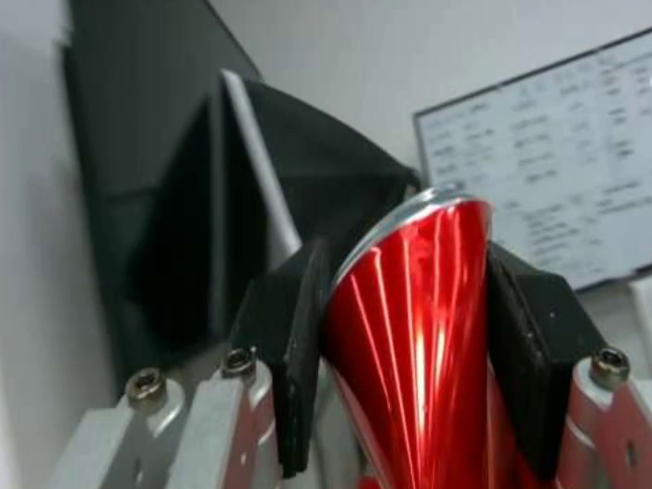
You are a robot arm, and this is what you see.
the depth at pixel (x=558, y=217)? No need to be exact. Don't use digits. two hundred twelve centimetres
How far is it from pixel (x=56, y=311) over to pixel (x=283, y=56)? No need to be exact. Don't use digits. one hundred ninety-seven centimetres
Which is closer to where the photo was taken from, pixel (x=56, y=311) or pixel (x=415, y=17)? pixel (x=56, y=311)
